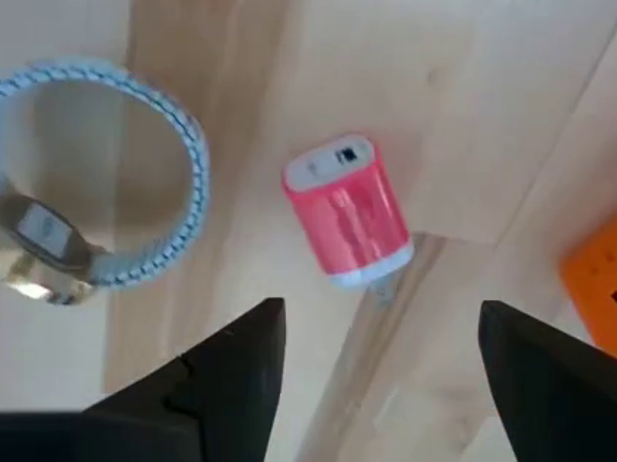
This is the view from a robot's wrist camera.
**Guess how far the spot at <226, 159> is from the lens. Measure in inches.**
5.8 in

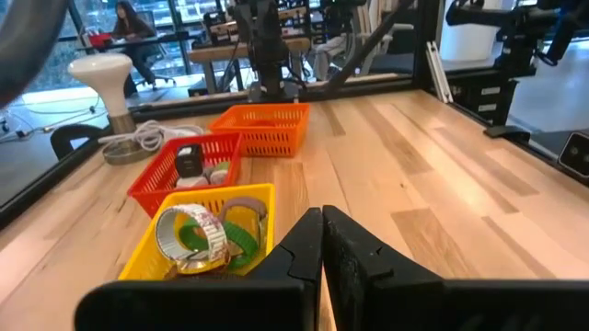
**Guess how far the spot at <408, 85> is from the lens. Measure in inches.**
28.5 in

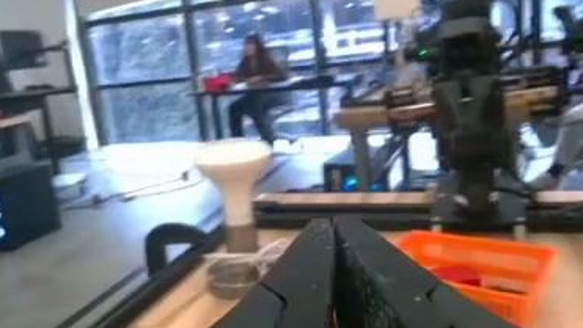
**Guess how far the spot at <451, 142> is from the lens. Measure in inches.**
26.4 in

